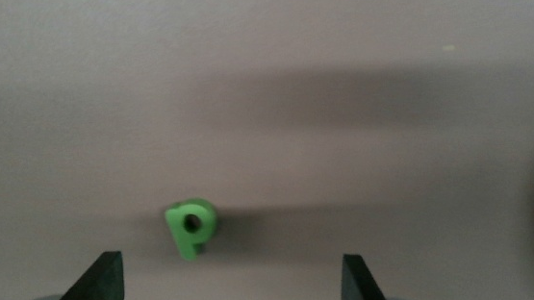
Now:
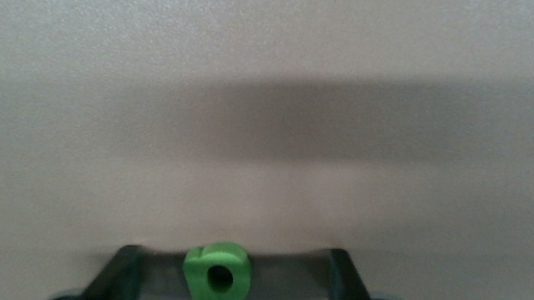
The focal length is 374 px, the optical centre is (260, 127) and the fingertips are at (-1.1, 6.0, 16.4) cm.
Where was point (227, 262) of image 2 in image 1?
[198, 212]
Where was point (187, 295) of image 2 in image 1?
[171, 238]
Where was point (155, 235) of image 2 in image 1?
[145, 195]
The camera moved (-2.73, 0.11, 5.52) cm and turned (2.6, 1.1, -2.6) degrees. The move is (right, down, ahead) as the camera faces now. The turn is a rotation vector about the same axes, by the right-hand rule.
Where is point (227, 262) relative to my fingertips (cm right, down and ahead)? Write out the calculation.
In image 1: (198, 212)
Lens distortion: small
Corrected for the turn = (198, 212) rotated by (-2.6, -1.1, 2.6) degrees = (186, 227)
Disparity in x = 186 - 227 = -41 px
Pixels from centre = 186 - 260 = -74 px
Depth = (focal length * move right - pixels from centre * move ahead) / disparity = (374 * (-2.73) - (-74) * 5.52) / (-41) = (-1021.02 - (-408.48)) / (-41) = -612.54 / (-41) = 14.9 cm
Right of the camera = (x - centre x) * depth / focal length = (227 - 260) * 14.9 / 374 = -1.3 cm
Down from the camera = (y - centre y) * depth / focal length = (262 - 127) * 14.9 / 374 = 5.4 cm
From the fingertips = (right, down, depth) - fingertips = (-1.3, 5.4, 14.9) - (-1.1, 6.0, 16.4) = (-0.2, -0.6, -1.5) cm
Between the fingers? yes
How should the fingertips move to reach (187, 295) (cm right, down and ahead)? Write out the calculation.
In image 1: (171, 238)
Lens distortion: small
Corrected for the turn = (171, 238) rotated by (-2.6, -1.1, 2.6) degrees = (157, 253)
Disparity in y = 253 - 295 = -42 px
Pixels from centre = 253 - 127 = 126 px
Depth = (focal length * move down - pixels from centre * move ahead) / disparity = (374 * 0.11 - 126 * 5.52) / (-42) = (41.14 - 695.52) / (-42) = -654.38 / (-42) = 15.6 cm
Right of the camera = (x - centre x) * depth / focal length = (187 - 260) * 15.6 / 374 = -3.0 cm
Down from the camera = (y - centre y) * depth / focal length = (295 - 127) * 15.6 / 374 = 7.0 cm
From the fingertips = (right, down, depth) - fingertips = (-3.0, 7.0, 15.6) - (-1.1, 6.0, 16.4) = (-1.9, 1.0, -0.8) cm
Between the fingers? maybe
